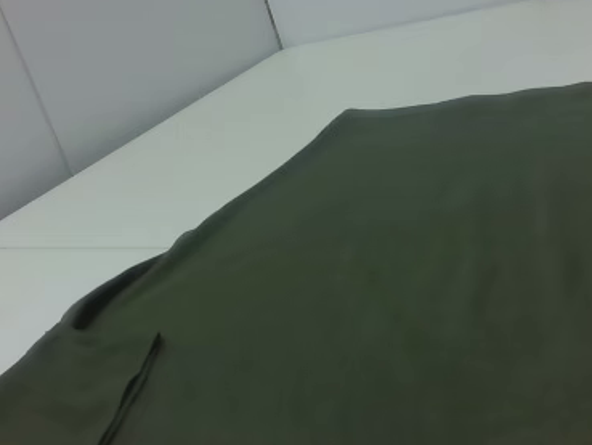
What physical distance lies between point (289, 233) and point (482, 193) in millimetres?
140

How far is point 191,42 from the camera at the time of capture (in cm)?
128.7

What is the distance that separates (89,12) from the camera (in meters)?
1.173

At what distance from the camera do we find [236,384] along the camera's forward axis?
52.5 centimetres

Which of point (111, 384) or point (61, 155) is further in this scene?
point (61, 155)

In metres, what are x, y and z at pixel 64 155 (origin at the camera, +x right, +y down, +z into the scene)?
(-0.279, -0.082, 1.160)

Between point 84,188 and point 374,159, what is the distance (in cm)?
40.1

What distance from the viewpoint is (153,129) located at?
122.3cm

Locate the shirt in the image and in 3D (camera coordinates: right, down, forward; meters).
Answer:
[433,347], at (0.069, 0.063, 0.493)

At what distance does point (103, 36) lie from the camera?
1.190m

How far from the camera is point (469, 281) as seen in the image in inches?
21.47

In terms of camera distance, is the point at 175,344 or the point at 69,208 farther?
the point at 69,208

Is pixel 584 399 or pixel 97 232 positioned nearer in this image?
pixel 584 399

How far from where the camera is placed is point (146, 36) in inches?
48.66

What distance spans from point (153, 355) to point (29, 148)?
1.979ft

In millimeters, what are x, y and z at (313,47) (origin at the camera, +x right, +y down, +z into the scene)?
(24, -240, 1331)

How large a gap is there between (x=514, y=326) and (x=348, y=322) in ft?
0.326

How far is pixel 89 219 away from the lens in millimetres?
939
